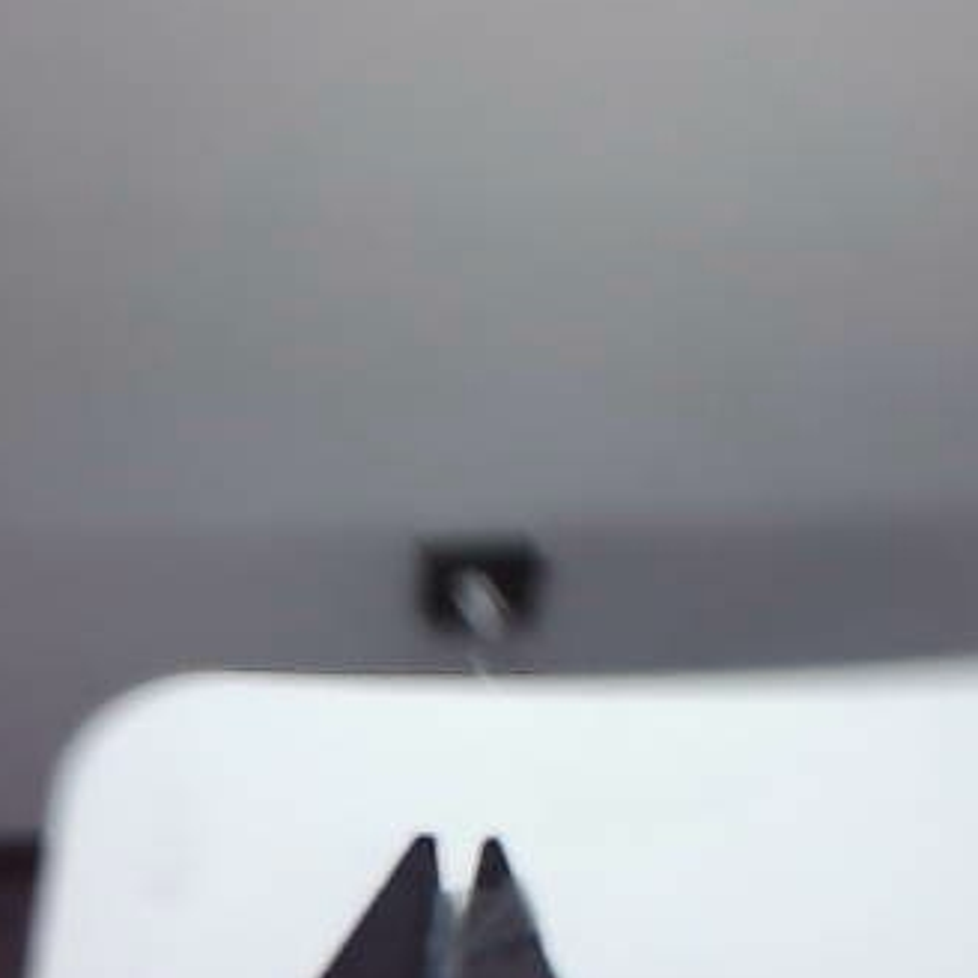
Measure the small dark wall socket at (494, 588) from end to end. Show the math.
Physical span ≈ 9.3 cm
Opposite edges: (418, 588), (541, 588)
Span in pixels = 541 - 418 = 123 px
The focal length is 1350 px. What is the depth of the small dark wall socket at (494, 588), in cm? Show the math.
Depth = focal length × physical span / span in pixels = 1350 × 9.3 / 123 = 102.1 cm
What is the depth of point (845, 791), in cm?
52.8
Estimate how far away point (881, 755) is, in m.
0.543
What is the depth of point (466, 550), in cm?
100.0
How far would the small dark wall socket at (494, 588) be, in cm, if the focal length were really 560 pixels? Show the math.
Depth = focal length × physical span / span in pixels = 560 × 9.3 / 123 = 42.3 cm
